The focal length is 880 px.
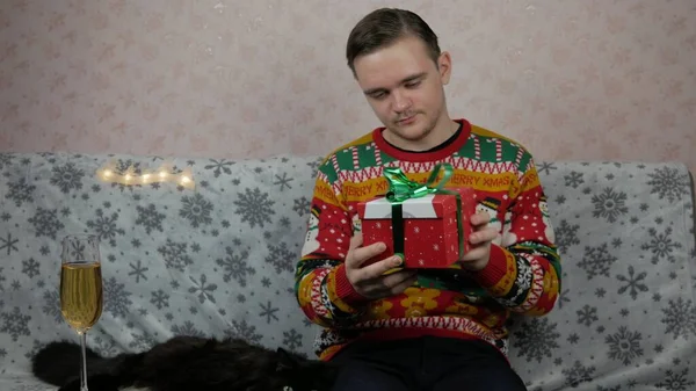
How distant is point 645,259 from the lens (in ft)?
6.51

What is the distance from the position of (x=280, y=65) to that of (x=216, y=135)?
0.27 meters

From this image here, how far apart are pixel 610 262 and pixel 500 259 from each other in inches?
25.7

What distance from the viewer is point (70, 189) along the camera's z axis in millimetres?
2240

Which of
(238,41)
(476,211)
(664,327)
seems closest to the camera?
(476,211)

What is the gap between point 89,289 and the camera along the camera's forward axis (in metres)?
1.37

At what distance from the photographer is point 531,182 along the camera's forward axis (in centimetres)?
171

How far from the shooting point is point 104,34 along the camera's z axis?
2.51 metres

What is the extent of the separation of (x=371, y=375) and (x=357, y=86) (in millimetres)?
1067

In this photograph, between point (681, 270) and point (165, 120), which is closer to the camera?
point (681, 270)

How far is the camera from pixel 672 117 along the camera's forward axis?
88.1 inches

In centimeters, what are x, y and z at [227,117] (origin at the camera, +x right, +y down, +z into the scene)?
(-34, -22, 245)

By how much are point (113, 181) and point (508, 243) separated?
3.51ft

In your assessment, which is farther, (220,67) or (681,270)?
(220,67)

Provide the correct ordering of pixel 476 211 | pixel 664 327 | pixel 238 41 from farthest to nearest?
1. pixel 238 41
2. pixel 664 327
3. pixel 476 211

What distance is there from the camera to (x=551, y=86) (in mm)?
2275

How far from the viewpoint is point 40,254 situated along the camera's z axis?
2.23 m

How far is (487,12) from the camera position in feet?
7.48

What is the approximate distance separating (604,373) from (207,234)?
3.25 feet

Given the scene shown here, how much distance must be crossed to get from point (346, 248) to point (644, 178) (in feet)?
2.51

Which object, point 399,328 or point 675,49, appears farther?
point 675,49

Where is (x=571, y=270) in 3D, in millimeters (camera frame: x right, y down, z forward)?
(512, 173, 2010)

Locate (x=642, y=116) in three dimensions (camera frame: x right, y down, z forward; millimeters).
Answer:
(755, -203, 2252)
